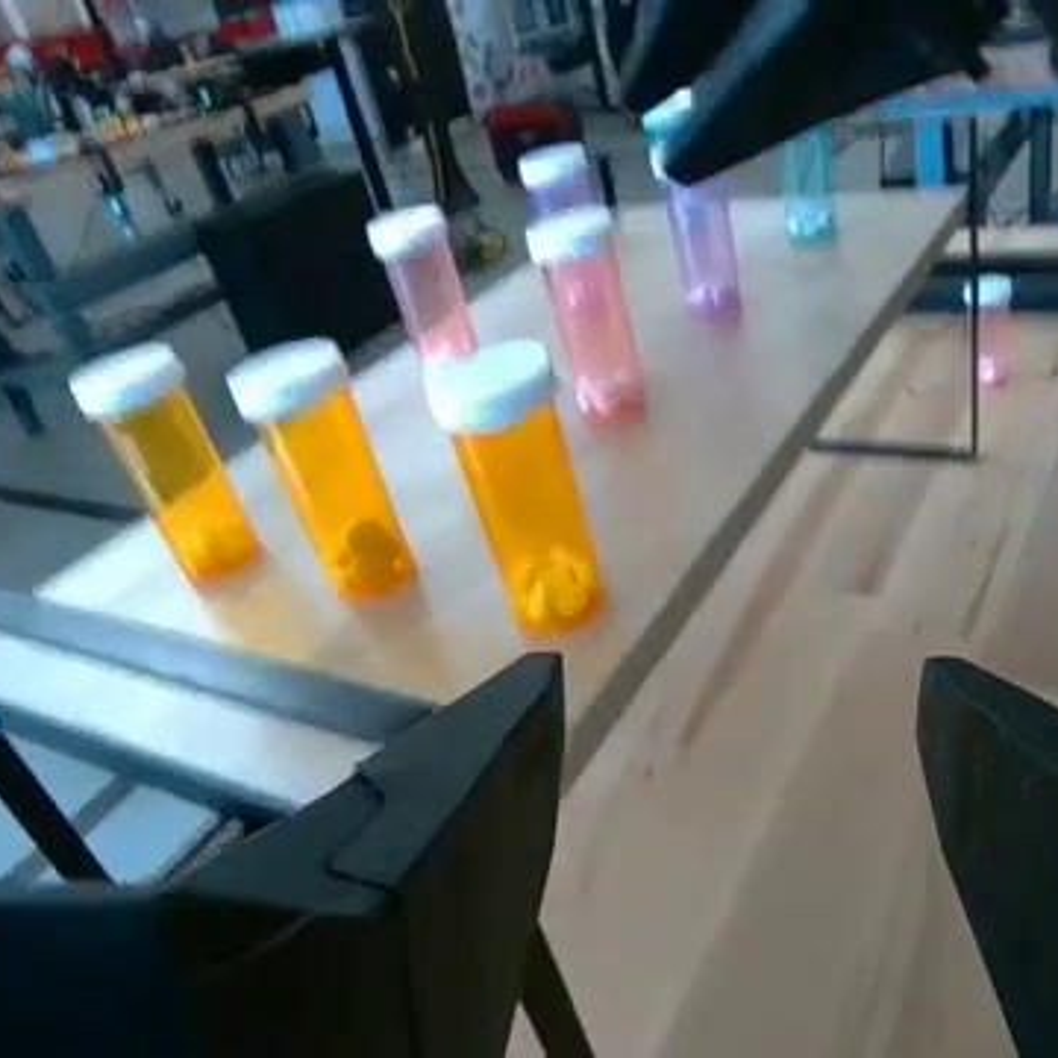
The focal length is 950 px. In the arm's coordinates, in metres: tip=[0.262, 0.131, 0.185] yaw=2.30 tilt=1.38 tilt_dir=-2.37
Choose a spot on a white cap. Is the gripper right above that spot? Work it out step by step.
White cap: pixel (121, 383)
Spot straight below the gripper: below the image
Offset right in the image ≈ -0.153 m
Offset up in the image ≈ 0.144 m
Image right, in the arm's axes = (cos(yaw), sin(yaw)) = (cos(2.30), sin(2.30)) = (-0.666, 0.746)
Image up, in the arm's axes = (-sin(yaw), cos(yaw)) = (-0.746, -0.666)
Move = offset right * image right + offset up * image up = -0.153 * (-0.666, 0.746) + 0.144 * (-0.746, -0.666) = (-0.006, -0.210) m
Target = tip + move = (0.262, 0.131) + (-0.006, -0.210) = (0.256, -0.079) m
Length of the move = sqrt((-0.006)^2 + (-0.210)^2) = 0.210 m
Lined up (within 0.02 m)? 0.210 >= 0.02, so no
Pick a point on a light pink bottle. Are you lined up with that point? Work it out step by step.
Light pink bottle: pixel (571, 236)
Spot straight below the gripper: below the image
Offset right in the image ≈ -0.040 m
Offset up in the image ≈ 0.203 m
Image right, in the arm's axes = (cos(yaw), sin(yaw)) = (cos(2.30), sin(2.30)) = (-0.666, 0.746)
Image up, in the arm's axes = (-sin(yaw), cos(yaw)) = (-0.746, -0.666)
Move = offset right * image right + offset up * image up = -0.040 * (-0.666, 0.746) + 0.203 * (-0.746, -0.666) = (-0.125, -0.165) m
Target = tip + move = (0.262, 0.131) + (-0.125, -0.165) = (0.137, -0.034) m
Length of the move = sqrt((-0.125)^2 + (-0.165)^2) = 0.207 m
Lined up (within 0.02 m)? 0.207 >= 0.02, so no
